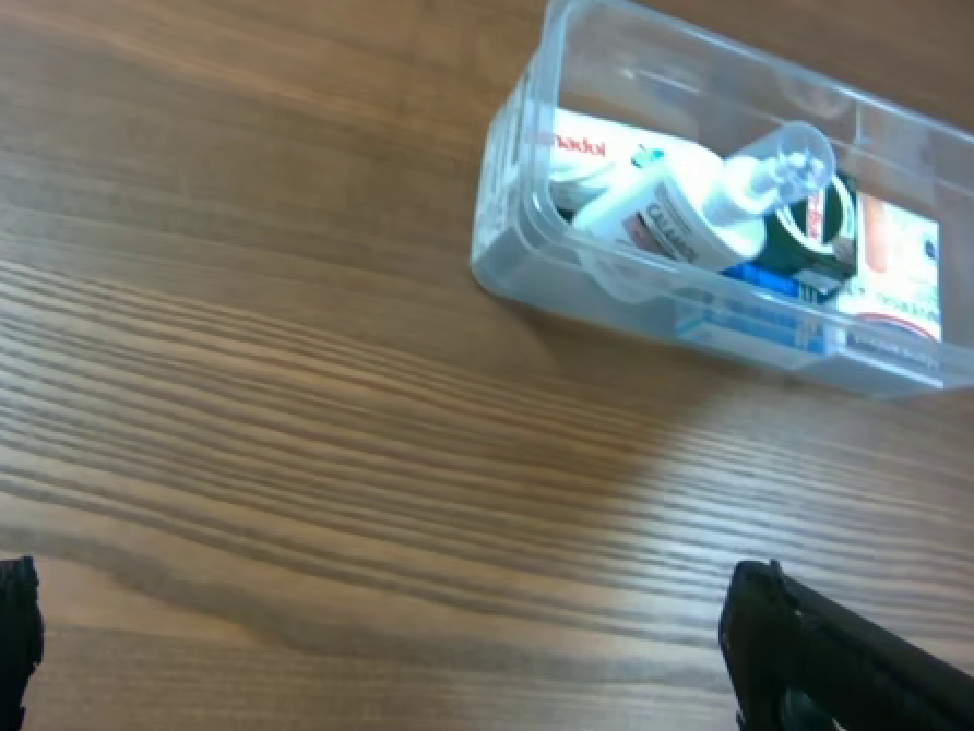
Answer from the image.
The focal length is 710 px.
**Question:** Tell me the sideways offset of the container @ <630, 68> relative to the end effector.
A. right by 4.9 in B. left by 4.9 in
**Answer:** A

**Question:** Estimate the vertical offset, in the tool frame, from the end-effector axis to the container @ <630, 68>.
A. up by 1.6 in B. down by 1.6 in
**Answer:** A

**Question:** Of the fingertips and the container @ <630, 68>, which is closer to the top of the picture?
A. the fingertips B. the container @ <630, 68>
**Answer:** B

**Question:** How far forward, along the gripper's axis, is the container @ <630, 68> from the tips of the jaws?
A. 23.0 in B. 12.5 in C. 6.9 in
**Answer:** B

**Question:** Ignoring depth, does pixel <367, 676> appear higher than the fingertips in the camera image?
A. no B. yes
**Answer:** A

